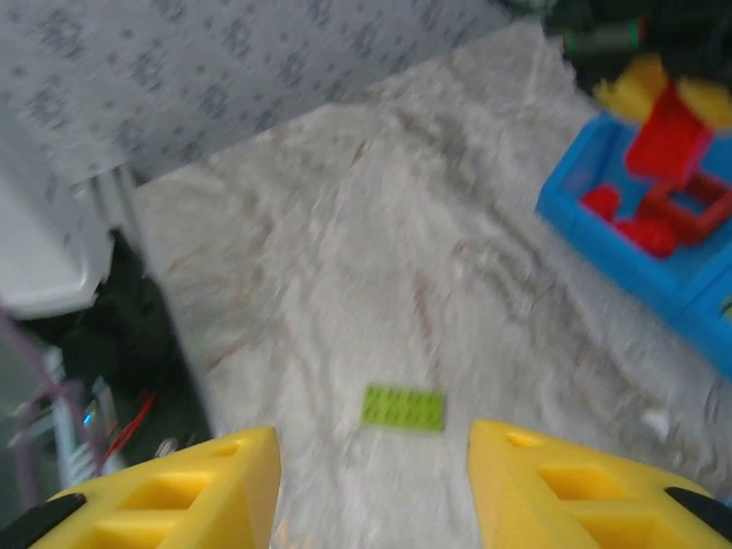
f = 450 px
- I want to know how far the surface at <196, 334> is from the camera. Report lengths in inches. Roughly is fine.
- The depth is 17 in.
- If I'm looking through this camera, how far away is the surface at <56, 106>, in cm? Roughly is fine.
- The camera is 50 cm from the surface at <56, 106>.
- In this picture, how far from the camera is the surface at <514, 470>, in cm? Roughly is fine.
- It's roughly 7 cm from the lens.
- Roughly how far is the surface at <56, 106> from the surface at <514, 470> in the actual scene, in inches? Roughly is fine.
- About 24 in, straight-line.
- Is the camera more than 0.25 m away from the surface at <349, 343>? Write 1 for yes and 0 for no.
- 1
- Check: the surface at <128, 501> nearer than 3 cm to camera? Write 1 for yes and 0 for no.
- 0
